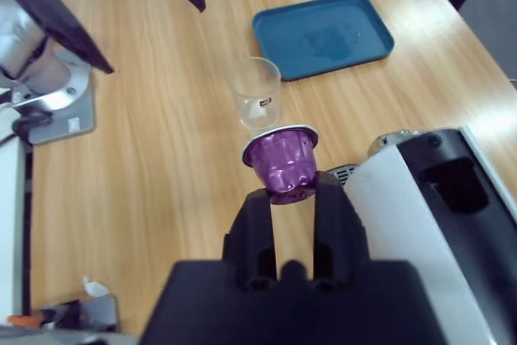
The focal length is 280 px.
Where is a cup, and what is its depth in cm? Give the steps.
Pixel: (263, 117)
Endpoints: (234, 95), (279, 95)
Size in pixels = 279 − 234 = 45 px
Real size ≈ 6.1 cm
Depth = focal length × real size / size in pixels = 280 × 6.1 / 45 = 38.0 cm
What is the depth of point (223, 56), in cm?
49.5
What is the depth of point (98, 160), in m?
0.419
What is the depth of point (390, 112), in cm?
45.8
